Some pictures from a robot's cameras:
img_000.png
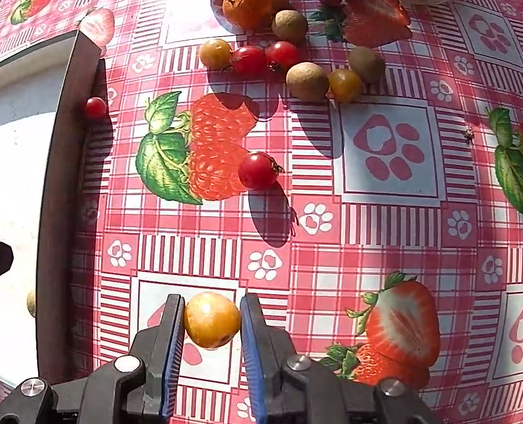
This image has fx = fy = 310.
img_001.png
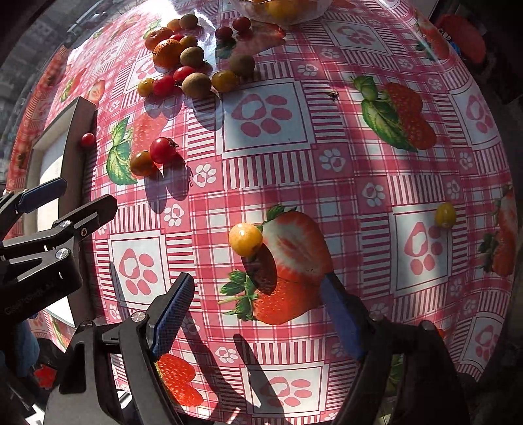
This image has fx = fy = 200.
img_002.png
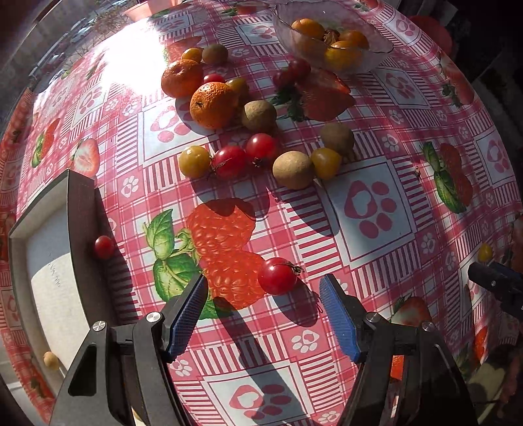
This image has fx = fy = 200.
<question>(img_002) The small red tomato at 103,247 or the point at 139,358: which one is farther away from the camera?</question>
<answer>The small red tomato at 103,247.</answer>
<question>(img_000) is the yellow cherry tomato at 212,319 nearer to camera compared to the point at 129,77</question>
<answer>Yep.</answer>
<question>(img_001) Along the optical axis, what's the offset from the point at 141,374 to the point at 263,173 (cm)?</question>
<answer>9.9 cm.</answer>
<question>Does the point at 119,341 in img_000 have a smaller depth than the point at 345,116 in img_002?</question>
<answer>Nope.</answer>
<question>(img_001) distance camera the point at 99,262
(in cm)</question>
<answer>16.0 cm.</answer>
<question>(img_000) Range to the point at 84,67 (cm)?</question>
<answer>19.6 cm.</answer>
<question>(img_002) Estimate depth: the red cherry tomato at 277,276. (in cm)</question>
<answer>10.7 cm.</answer>
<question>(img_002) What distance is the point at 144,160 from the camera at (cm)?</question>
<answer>13.8 cm.</answer>
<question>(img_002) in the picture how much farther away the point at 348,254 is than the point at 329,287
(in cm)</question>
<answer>2.9 cm.</answer>
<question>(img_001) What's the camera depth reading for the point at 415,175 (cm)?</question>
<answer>12.3 cm.</answer>
